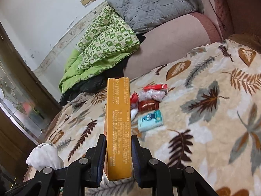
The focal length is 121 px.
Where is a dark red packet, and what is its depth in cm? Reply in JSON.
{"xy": [148, 105], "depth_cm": 38.4}
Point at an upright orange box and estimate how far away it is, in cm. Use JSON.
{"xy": [118, 128], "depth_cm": 10.7}
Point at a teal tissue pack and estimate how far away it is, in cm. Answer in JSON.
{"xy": [150, 120], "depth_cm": 33.2}
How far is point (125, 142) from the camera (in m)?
0.106
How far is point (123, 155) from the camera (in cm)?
10.4
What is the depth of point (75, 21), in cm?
82.4
